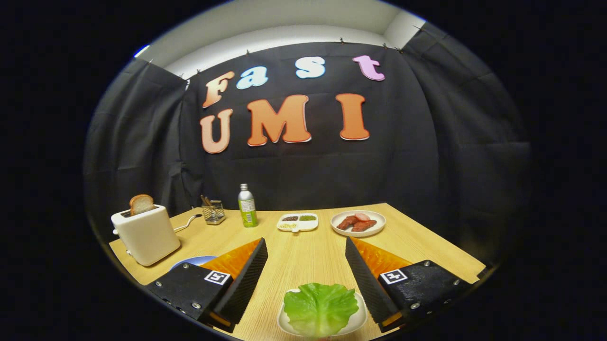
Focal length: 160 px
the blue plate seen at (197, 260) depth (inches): 11
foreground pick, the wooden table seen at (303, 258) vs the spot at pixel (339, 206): wooden table seen at (303, 258)
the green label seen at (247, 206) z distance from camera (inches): 23
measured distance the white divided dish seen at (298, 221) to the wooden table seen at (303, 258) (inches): 10
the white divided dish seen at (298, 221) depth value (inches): 24
